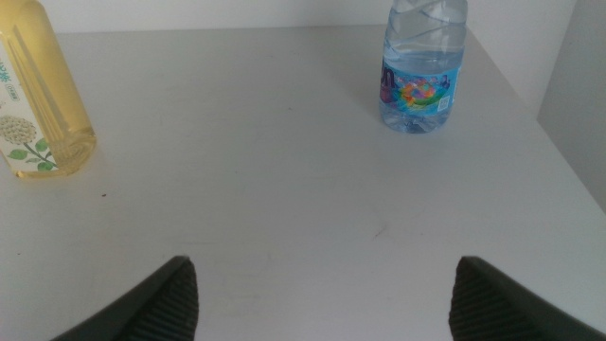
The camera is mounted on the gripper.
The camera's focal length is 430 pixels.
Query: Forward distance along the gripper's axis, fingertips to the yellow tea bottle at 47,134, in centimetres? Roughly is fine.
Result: Ignoring sideways offset, the yellow tea bottle at 47,134 is ahead of the fingertips along the gripper's axis by 22 centimetres.
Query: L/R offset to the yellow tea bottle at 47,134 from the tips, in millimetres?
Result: Seen from the wrist camera, the yellow tea bottle at 47,134 is offset from the fingertips by 206 millimetres to the left.
